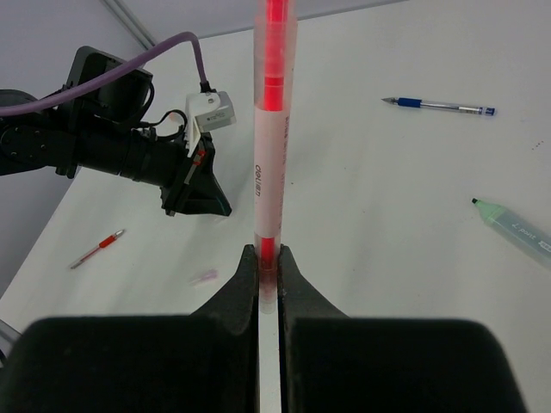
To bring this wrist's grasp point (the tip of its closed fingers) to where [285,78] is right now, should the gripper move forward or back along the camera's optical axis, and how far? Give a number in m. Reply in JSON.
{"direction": "back", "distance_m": 0.067}

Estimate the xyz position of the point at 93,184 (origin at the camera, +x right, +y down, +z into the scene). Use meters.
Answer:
(-0.375, -0.048, 0.694)

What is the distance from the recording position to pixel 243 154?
1.774 feet

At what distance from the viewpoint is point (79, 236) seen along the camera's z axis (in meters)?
0.63

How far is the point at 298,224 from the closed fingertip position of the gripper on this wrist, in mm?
289

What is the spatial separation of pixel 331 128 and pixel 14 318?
0.65m

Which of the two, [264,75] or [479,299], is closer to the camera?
[264,75]

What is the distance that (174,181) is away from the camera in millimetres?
393

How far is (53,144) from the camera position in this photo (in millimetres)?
313

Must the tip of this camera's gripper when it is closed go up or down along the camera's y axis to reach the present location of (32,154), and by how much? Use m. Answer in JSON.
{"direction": "up", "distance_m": 0.069}

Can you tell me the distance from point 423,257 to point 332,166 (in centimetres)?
16.8

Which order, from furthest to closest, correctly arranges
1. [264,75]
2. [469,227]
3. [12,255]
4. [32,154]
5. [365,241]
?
[12,255]
[365,241]
[469,227]
[32,154]
[264,75]

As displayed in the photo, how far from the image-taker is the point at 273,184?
0.10 metres

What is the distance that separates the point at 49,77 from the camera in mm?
720

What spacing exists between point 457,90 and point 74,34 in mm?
797

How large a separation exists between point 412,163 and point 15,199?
0.77 metres

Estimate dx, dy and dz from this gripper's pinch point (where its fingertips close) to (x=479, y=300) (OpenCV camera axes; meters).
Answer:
(0.195, 0.067, 0.163)

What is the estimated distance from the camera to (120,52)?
2.788 feet

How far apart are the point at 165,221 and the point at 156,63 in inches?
19.13

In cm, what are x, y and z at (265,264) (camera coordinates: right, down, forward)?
(-0.3, 2.2, 12.9)

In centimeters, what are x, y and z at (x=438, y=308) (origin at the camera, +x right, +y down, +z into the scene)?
(15.9, 9.8, 32.3)

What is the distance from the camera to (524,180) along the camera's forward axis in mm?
343

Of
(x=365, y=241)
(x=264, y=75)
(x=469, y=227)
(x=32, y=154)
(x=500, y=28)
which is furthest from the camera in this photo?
(x=500, y=28)

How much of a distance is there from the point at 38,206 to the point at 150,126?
0.51 meters

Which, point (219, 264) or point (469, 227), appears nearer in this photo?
point (469, 227)

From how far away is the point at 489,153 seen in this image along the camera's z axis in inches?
14.60

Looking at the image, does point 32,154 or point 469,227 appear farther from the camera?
point 469,227
